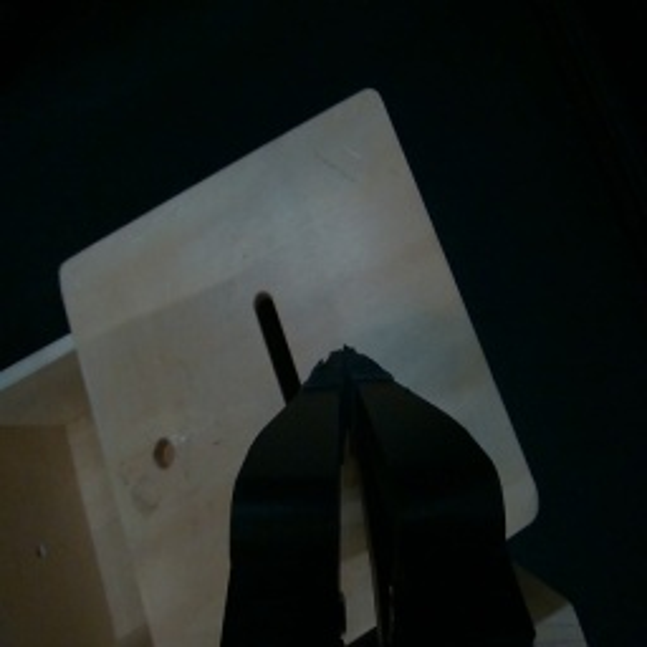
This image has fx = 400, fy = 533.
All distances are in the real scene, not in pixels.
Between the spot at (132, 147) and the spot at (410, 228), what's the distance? 0.237 m.
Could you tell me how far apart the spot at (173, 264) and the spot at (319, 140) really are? 0.075 m.
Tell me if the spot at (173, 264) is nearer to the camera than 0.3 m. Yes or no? Yes.
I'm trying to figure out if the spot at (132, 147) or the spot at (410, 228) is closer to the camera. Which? The spot at (410, 228).
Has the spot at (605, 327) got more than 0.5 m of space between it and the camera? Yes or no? No.
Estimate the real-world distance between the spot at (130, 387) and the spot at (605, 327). 0.300 m.
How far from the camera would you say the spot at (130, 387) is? 0.157 m.
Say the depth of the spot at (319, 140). 0.175 m.
